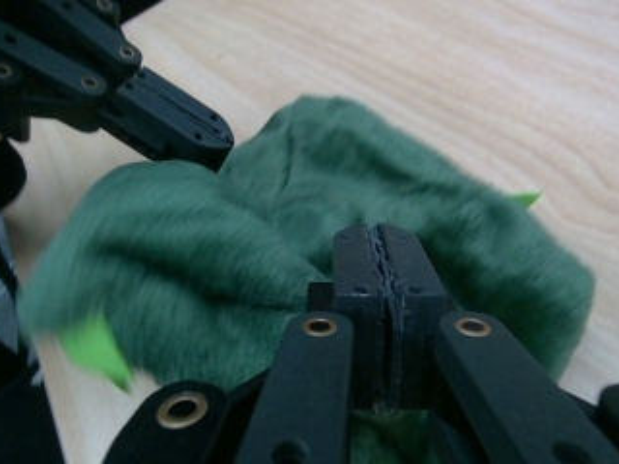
Input: Which one is more distant from the lens: the spot at pixel (x=238, y=159) or the spot at pixel (x=254, y=231)?
Output: the spot at pixel (x=238, y=159)
Input: Camera-to-cloth at pixel (x=314, y=232) range?
Output: around 136 mm
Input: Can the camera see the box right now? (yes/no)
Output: no
Input: the depth at the spot at pixel (x=550, y=47)?
Output: around 237 mm
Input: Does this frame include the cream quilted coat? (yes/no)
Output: no
